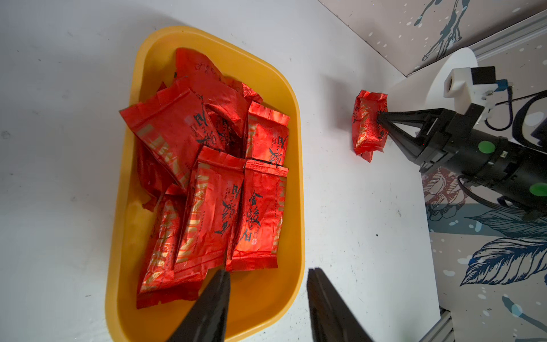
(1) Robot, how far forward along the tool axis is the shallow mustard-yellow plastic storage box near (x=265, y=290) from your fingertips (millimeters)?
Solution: around 65 mm
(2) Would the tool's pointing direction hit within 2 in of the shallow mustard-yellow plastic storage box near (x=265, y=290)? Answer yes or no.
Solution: no
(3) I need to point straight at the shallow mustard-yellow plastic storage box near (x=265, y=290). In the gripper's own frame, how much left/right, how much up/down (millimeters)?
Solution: 6 mm left, then 114 mm down
